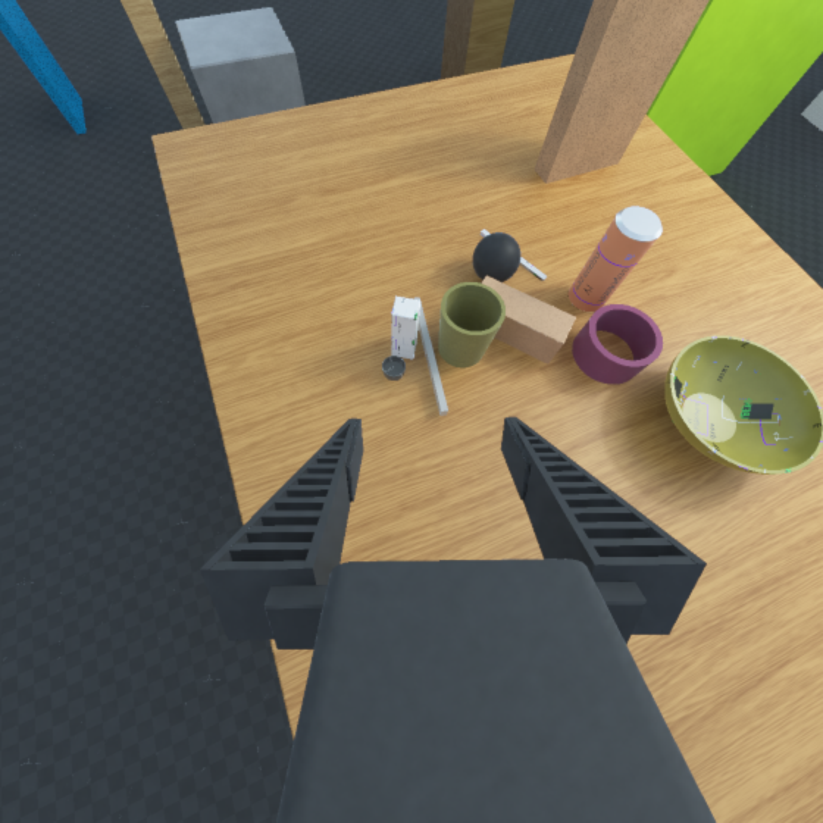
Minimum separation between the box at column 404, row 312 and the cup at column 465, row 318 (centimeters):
2.3
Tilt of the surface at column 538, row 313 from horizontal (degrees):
0
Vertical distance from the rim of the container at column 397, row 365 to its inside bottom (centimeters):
1.1
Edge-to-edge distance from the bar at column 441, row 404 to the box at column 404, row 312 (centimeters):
0.8
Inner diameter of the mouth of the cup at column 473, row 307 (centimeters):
6.5
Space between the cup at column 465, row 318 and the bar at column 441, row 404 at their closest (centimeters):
1.0
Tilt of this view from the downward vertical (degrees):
23
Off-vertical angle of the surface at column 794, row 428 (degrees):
36
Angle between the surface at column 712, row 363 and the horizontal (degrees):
44
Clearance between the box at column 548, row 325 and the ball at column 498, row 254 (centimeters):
1.8
